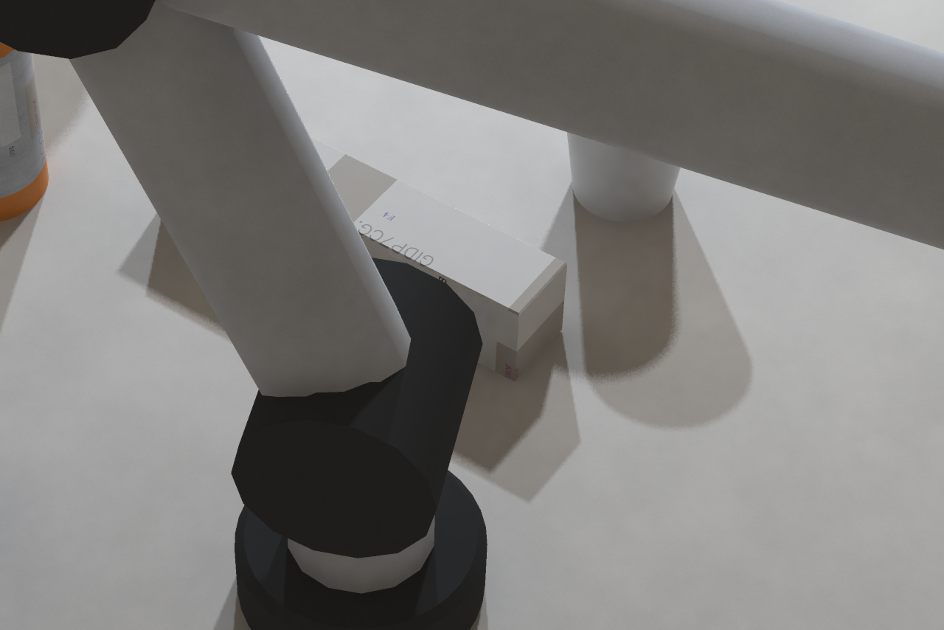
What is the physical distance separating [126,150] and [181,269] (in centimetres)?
31.3

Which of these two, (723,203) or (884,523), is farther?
(723,203)

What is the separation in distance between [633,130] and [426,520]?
0.667 feet

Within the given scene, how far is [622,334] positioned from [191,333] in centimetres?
19.6

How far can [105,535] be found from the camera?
1041mm

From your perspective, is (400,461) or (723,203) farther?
(723,203)

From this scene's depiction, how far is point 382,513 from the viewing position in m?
0.920

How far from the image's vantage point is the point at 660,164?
45.19 inches

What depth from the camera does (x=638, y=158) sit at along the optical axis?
3.736ft

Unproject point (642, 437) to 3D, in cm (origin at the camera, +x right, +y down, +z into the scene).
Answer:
(7.5, 5.4, 108.6)

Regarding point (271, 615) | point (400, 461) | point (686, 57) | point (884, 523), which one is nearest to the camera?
point (686, 57)

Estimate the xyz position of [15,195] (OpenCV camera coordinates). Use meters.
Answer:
(-0.214, -0.056, 1.160)

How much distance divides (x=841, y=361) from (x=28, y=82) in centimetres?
39.0

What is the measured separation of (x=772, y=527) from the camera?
3.458 feet

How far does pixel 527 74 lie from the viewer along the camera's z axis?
77.1 cm

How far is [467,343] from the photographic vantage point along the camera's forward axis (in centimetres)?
94.8

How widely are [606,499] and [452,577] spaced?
4.02 inches

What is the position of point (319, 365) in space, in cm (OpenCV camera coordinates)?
(-5.5, 1.8, 89.0)

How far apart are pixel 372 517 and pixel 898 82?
27.1cm

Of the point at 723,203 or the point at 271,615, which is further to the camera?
the point at 723,203

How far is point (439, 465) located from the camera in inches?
36.01

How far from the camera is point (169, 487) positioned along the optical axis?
3.477 feet

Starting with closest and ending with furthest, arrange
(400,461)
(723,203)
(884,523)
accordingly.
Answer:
(400,461)
(884,523)
(723,203)
